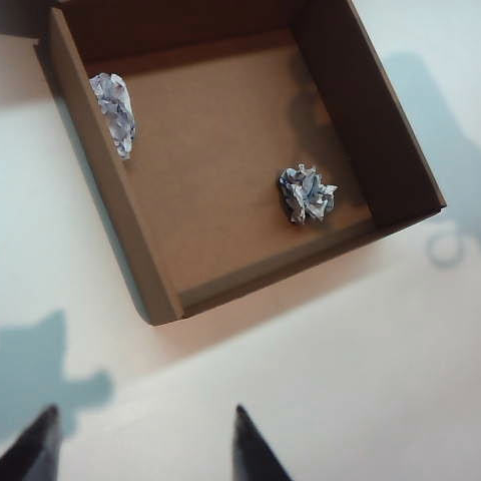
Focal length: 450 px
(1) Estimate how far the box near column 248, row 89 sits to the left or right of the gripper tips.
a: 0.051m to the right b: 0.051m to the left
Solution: a
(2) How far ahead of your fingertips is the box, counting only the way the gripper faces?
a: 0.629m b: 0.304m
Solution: b
